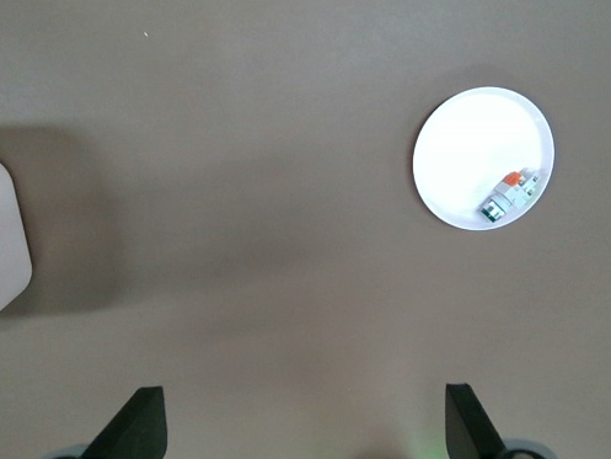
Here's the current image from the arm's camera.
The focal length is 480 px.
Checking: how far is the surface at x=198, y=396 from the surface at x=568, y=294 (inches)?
22.1 in

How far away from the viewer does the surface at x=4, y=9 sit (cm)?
57.0 cm

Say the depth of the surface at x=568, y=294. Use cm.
66.4 cm

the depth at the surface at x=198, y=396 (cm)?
71.6 cm

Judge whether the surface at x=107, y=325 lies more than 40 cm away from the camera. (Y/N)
Y

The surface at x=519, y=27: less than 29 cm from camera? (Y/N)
N

